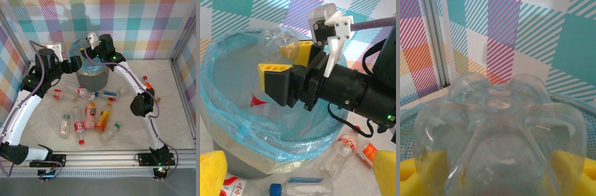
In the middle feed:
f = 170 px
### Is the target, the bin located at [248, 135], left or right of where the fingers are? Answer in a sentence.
Measured against the claw, the bin located at [248, 135] lies left.

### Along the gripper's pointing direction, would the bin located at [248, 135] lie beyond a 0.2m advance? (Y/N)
N

